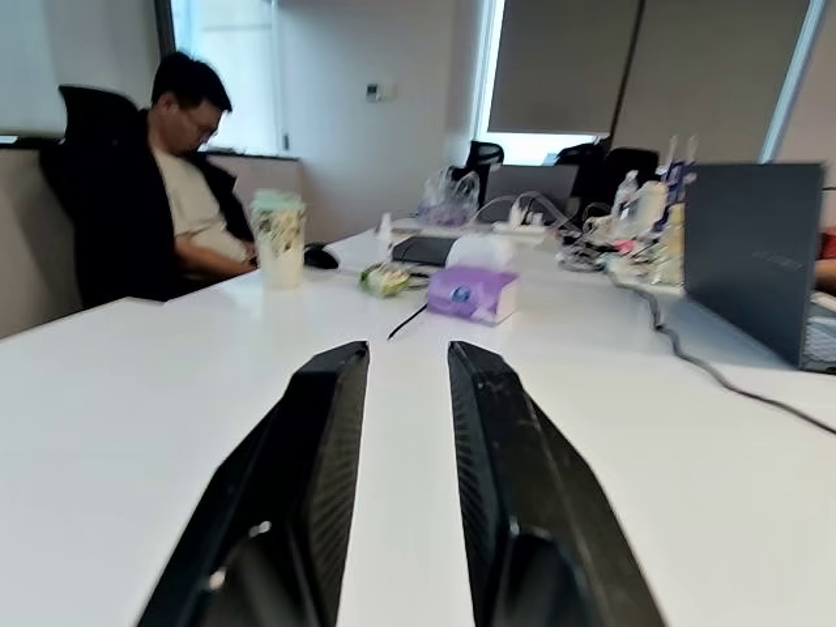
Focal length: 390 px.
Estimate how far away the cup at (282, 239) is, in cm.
62.6
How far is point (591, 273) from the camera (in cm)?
90.3
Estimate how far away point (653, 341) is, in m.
0.53
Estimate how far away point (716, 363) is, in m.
0.48
